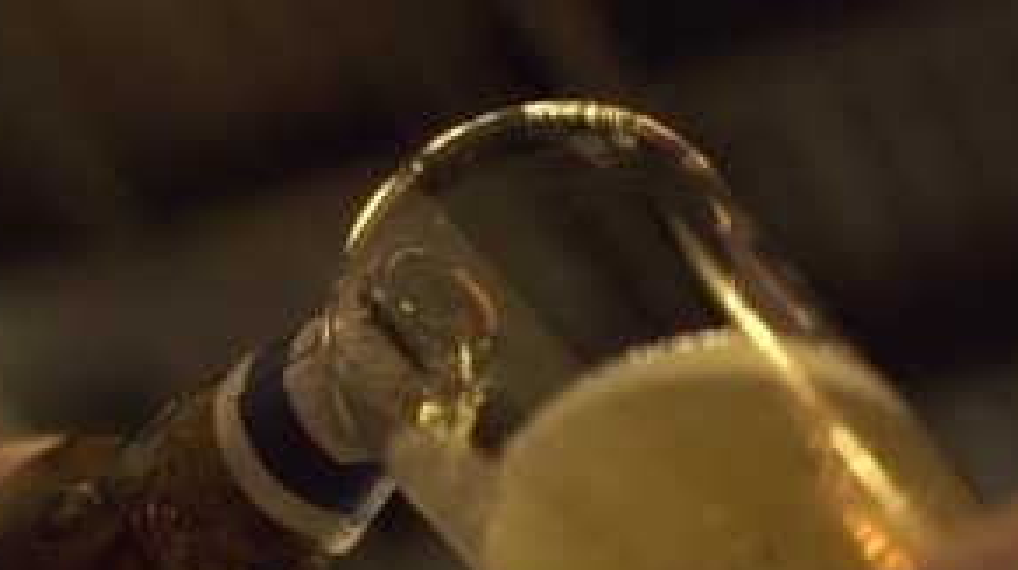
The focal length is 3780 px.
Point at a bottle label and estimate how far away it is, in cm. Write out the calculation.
Pixel: (295, 452)
Opposite edges: (239, 365), (351, 543)
Apparent span = sqrt((351 - 239)**2 + (543 - 365)**2) = 210 px
Physical span ~ 3.7 cm
Distance = focal length * physical span / apparent span = 3780 * 3.7 / 210 = 66.6 cm
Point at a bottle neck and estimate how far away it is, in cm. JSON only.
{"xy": [250, 484], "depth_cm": 65.9}
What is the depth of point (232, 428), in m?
0.659
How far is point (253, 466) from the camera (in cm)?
65.7
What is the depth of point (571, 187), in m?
0.634
